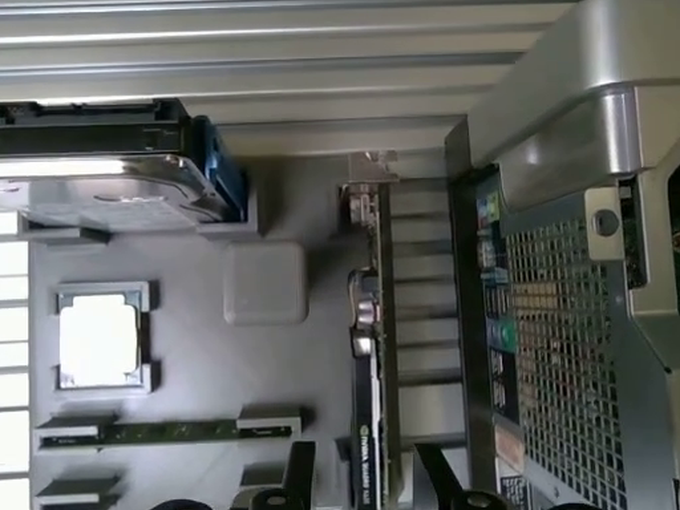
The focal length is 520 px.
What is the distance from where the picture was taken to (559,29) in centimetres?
17.9

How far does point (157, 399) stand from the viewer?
302 mm

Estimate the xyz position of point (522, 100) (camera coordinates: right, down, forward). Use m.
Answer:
(0.073, -0.062, 0.211)

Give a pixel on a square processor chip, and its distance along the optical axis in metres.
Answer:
(98, 340), 0.289 metres

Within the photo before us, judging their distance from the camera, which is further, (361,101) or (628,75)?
(361,101)

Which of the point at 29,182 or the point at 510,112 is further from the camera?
the point at 510,112

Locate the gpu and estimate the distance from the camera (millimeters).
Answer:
(372, 373), 238 millimeters

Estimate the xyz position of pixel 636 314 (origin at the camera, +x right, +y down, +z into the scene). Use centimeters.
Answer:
(9.7, 1.9, 17.3)

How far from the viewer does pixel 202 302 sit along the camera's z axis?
309mm

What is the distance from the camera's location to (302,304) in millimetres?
175

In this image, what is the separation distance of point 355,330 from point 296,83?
0.170m

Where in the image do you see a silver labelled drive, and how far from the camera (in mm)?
[71,186], 179 mm

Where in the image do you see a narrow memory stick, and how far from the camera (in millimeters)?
(170,432), 287 millimeters

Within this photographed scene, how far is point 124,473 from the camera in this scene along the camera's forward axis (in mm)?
295

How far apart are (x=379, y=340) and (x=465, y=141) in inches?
4.78

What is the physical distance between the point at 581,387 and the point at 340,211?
0.475ft

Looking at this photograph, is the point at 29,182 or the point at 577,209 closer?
the point at 29,182

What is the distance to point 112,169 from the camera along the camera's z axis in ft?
0.553

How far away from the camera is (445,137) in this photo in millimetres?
331

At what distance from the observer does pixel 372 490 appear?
9.30 inches

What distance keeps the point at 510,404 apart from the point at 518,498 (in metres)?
0.053
